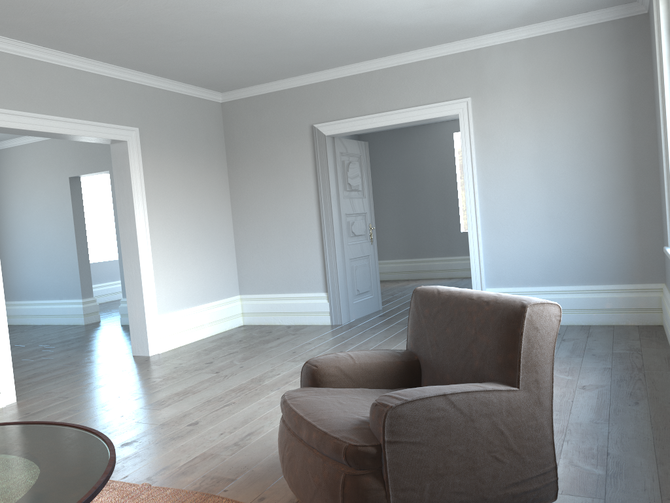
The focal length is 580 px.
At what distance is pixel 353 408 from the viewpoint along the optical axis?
2147 mm

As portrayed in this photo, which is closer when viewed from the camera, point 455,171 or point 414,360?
point 414,360

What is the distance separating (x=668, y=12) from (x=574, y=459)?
2816 mm

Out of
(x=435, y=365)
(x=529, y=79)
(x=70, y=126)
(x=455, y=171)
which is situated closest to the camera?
(x=435, y=365)

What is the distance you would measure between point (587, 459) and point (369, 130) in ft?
14.2

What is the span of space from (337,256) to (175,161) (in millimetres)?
1999

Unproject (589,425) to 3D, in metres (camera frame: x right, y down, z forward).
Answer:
(1.28, 0.89, 2.93)

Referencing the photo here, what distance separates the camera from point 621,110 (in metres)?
5.03

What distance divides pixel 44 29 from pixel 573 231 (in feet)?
15.3

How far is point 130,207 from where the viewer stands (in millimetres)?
5555

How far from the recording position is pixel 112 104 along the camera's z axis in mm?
5389

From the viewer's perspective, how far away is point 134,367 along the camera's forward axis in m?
5.18

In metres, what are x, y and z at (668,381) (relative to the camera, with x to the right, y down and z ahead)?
(2.01, 0.80, 3.49)

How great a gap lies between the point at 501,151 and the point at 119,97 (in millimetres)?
3645

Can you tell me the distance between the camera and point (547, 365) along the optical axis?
6.80ft

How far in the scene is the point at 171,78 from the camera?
596cm

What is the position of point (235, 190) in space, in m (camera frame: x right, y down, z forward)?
(-1.18, -0.67, 6.88)

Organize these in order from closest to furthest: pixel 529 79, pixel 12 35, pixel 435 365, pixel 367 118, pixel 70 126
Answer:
pixel 435 365
pixel 12 35
pixel 70 126
pixel 529 79
pixel 367 118

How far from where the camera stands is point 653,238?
197 inches

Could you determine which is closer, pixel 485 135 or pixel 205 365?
pixel 205 365

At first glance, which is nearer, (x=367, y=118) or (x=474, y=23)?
(x=474, y=23)

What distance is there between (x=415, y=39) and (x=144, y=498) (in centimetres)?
442

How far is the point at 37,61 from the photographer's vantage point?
471 cm
